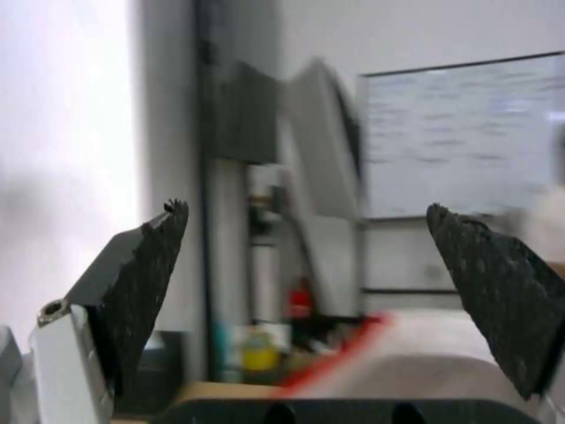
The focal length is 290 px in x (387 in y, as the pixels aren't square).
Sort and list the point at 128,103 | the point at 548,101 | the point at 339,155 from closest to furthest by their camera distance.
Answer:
the point at 128,103
the point at 339,155
the point at 548,101

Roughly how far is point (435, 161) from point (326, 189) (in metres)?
1.330

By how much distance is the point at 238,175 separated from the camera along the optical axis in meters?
1.230

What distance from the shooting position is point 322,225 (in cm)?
292.3

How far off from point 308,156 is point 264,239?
1.556ft

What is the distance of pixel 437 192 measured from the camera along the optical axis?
8.183ft

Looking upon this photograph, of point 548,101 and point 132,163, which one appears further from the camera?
point 548,101

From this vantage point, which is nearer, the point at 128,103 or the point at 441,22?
the point at 128,103

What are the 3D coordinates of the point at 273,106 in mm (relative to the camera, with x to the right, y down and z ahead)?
(-44, -374, 1359)

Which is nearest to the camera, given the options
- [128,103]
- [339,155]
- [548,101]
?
[128,103]

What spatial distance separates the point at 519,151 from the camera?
7.817 ft

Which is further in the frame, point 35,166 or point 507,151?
point 507,151

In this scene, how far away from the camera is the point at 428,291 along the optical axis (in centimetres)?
273.3

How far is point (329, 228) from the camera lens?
2926mm

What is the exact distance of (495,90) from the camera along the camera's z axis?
2352 mm

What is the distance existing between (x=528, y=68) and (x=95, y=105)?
2.980 m

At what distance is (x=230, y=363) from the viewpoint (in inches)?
39.21

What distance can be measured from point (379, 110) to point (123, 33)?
224.7 cm

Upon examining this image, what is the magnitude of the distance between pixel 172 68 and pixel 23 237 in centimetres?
49.7

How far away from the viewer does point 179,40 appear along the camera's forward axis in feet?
2.713

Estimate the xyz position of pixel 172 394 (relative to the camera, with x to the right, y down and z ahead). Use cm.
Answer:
(-23.8, 29.4, 62.3)

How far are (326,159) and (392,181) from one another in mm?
1200

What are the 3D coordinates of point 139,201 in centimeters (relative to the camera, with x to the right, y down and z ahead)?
(-33.8, -2.0, 68.1)
